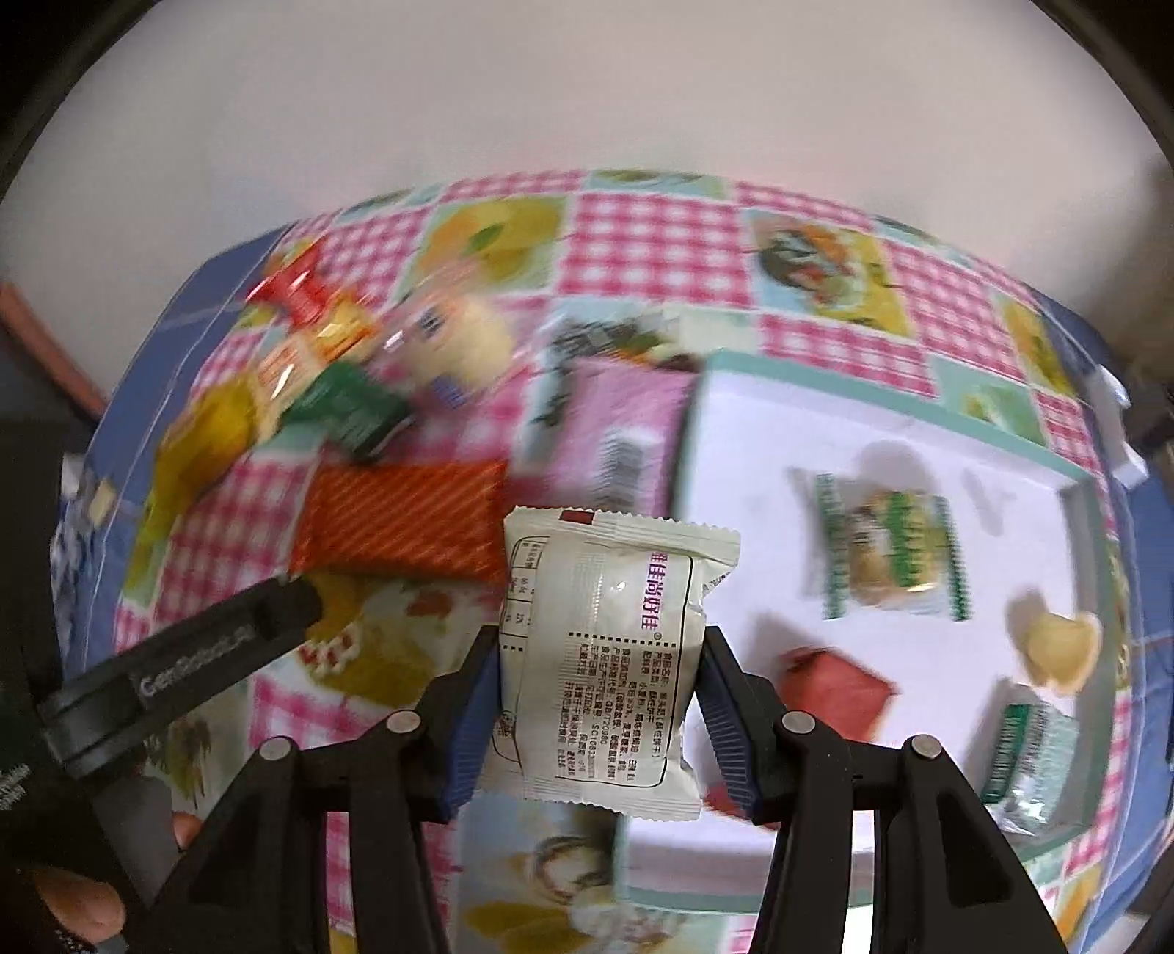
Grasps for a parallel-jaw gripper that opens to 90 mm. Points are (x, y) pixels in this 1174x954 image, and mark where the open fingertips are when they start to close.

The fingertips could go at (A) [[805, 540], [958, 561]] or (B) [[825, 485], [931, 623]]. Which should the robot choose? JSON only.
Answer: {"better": "A", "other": "too_narrow"}

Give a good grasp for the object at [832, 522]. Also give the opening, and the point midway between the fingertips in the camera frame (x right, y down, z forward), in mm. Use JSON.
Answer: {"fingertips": [[885, 476], [887, 640]], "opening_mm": 80, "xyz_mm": [134, 17, 175]}

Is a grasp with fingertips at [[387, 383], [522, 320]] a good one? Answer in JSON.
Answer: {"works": true}

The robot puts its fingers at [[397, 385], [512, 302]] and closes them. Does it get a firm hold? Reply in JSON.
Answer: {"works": true}

